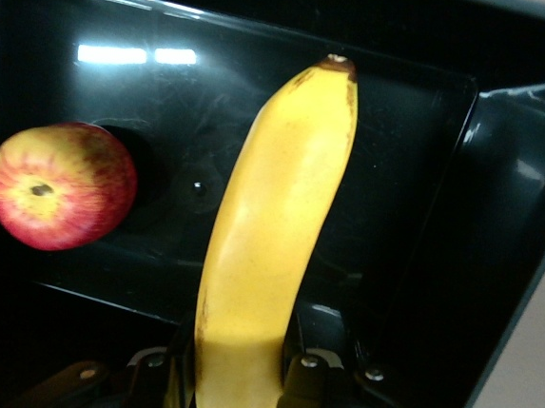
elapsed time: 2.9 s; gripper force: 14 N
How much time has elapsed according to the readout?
The elapsed time is 2.9 s.
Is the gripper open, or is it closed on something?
Closed around an object
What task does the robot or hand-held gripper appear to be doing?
It seems to be picking up or placing a banana at a black tray.
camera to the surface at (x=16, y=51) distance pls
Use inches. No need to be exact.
9
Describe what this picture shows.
A gripper at the bottom edge holds a long yellow banana above a shiny black tray, with a red and yellow apple off to the left.
